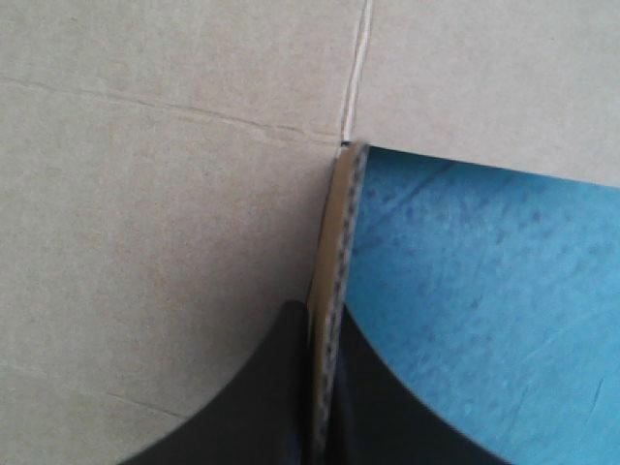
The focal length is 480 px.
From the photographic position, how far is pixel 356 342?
9.7 centimetres

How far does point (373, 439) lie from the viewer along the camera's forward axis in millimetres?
65

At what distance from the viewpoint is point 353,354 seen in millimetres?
92

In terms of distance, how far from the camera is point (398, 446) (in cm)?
6.4

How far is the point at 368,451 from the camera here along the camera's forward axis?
0.062 meters

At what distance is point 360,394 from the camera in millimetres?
78

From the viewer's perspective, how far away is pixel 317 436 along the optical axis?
0.080 meters

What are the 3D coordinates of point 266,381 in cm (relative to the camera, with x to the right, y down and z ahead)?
(-0.7, 2.9, 8.2)

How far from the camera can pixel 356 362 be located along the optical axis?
0.292 feet

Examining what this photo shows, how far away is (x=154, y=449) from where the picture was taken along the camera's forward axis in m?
0.062
